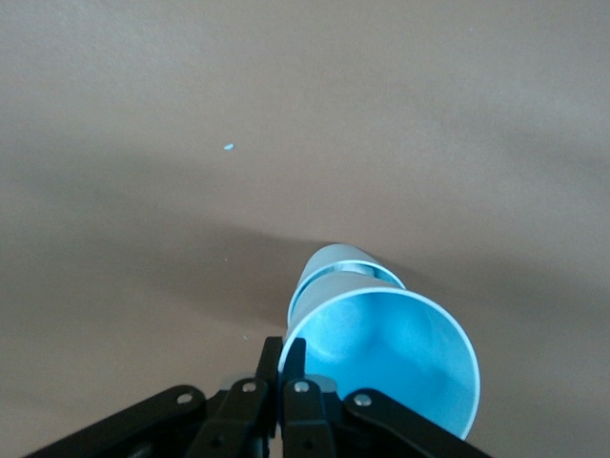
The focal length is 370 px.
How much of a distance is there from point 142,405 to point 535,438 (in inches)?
14.49

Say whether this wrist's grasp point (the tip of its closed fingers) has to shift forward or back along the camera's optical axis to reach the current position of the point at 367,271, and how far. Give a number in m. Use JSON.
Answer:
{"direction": "forward", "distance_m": 0.075}

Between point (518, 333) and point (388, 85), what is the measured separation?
0.759ft

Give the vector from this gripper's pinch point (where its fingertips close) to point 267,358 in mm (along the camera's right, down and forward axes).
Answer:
(-5, -14, -23)

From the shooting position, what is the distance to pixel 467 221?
0.955ft

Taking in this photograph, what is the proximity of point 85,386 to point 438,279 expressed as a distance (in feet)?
1.044

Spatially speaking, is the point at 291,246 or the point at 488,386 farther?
the point at 488,386

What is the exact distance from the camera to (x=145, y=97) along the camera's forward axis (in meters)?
0.271

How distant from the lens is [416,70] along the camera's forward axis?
0.268m

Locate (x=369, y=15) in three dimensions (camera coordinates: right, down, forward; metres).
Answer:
(0.043, -0.154, 0.260)

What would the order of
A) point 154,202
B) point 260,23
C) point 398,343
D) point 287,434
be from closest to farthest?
point 287,434
point 398,343
point 260,23
point 154,202

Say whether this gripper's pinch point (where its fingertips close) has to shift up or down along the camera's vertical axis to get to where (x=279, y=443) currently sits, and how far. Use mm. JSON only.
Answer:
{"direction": "down", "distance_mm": 111}

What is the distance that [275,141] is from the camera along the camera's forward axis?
27.8 centimetres

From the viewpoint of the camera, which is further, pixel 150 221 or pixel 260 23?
pixel 150 221

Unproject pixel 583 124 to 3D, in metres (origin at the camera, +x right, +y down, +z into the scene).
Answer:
(0.208, -0.082, 0.276)

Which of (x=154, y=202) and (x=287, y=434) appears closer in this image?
(x=287, y=434)

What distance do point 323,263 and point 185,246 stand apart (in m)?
0.128

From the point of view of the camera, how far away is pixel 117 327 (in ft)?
1.015

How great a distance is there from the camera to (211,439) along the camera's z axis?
0.087m

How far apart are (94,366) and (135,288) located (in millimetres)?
84

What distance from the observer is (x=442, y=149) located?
0.917 ft

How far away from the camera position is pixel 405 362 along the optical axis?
7.41 inches

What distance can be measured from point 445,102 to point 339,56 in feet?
0.279

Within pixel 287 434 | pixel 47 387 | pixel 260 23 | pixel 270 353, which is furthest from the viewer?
pixel 47 387

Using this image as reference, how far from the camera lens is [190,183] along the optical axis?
0.284 meters

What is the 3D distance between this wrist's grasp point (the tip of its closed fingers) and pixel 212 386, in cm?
18.8

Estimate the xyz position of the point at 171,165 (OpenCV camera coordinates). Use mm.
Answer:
(-105, -52, 281)
